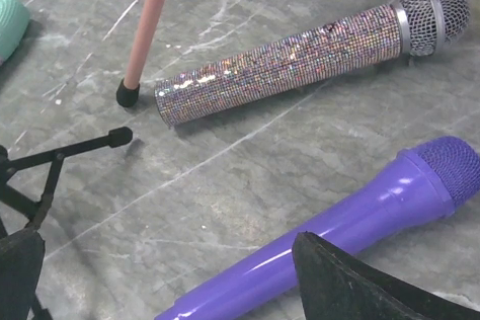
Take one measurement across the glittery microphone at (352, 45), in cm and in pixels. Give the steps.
Actual size: about 22.5 cm
Endpoints: (163, 118), (467, 2)
Size in pixels = sqrt((467 - 163)^2 + (118 - 2)^2) = 325 px
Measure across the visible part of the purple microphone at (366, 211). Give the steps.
Actual size: about 22.0 cm
Endpoints: (166, 310), (478, 156)
Size in pixels = sqrt((478 - 166)^2 + (310 - 156)^2) = 348 px
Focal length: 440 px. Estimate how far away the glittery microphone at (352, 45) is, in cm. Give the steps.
Distance = focal length * actual size / size in pixels = 440 * 22.5 / 325 = 30.5 cm
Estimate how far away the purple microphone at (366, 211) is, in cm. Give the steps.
Distance = focal length * actual size / size in pixels = 440 * 22.0 / 348 = 27.8 cm
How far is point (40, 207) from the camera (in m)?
0.341
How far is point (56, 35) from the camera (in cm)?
46.6
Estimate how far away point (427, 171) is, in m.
0.261
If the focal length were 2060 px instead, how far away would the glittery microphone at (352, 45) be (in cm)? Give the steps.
Distance = focal length * actual size / size in pixels = 2060 * 22.5 / 325 = 142.6 cm
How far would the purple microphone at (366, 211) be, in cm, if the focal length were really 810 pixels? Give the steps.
Distance = focal length * actual size / size in pixels = 810 * 22.0 / 348 = 51.2 cm
